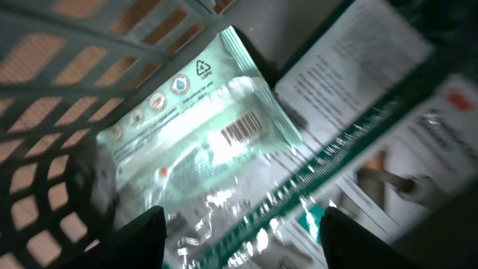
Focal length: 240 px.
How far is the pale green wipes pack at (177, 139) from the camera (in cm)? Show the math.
True span ≈ 12.7 cm
Opposite edges: (116, 179), (266, 83)
Span in the image = √((266 - 116)² + (179 - 83)²) = 178 px
Depth = focal length · true span / span in the image = 240 · 12.7 / 178 = 17.1 cm
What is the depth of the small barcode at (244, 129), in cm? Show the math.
True span ≈ 2.4 cm
Opposite edges: (227, 141), (259, 120)
Span in the image = √((259 - 227)² + (141 - 120)²) = 38 px
Depth = focal length · true span / span in the image = 240 · 2.4 / 38 = 15.2 cm
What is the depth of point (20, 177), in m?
0.16
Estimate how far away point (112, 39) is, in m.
0.11
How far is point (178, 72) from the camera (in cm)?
15.8
